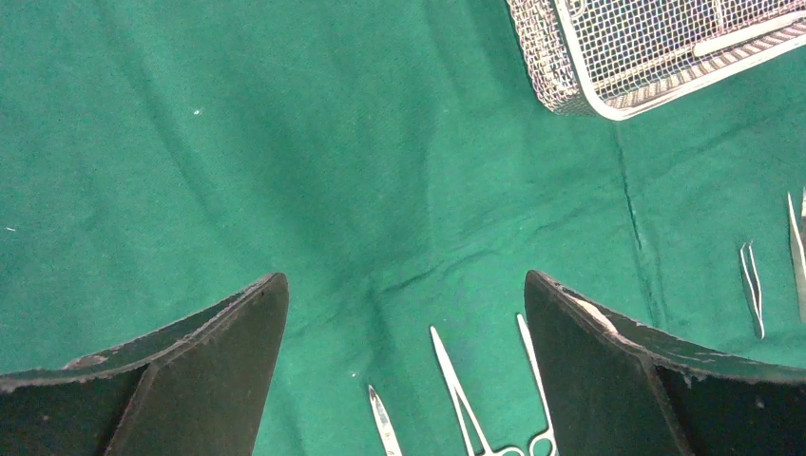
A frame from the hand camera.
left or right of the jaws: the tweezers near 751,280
right

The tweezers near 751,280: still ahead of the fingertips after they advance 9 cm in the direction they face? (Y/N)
Y

